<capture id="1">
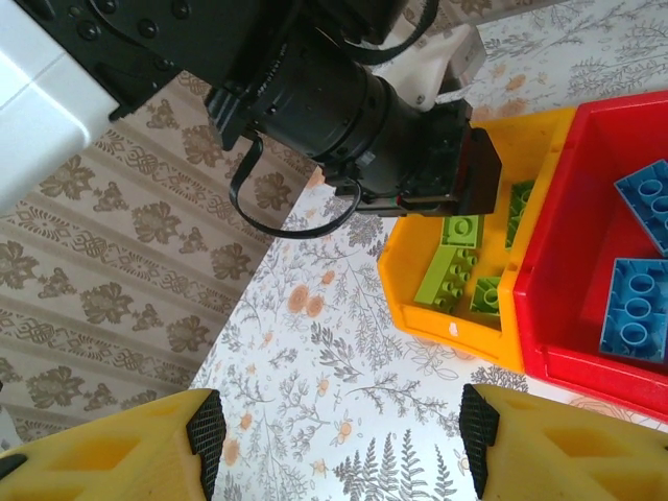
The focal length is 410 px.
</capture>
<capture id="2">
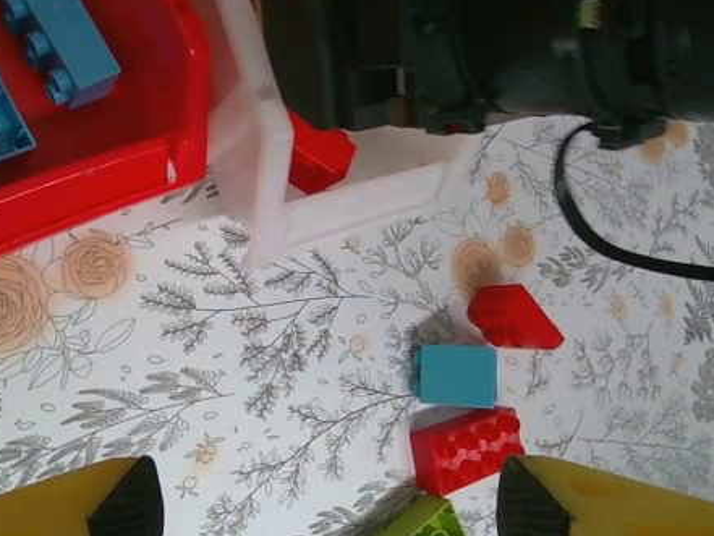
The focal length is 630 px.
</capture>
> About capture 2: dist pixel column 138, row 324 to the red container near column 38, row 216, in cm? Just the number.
7.1
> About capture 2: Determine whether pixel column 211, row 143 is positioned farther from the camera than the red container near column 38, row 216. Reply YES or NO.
YES
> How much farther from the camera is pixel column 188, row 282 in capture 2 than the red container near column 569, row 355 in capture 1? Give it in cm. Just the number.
5.1
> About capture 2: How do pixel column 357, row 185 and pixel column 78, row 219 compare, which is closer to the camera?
pixel column 78, row 219
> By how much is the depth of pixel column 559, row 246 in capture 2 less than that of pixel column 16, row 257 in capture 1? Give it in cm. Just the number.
10.3
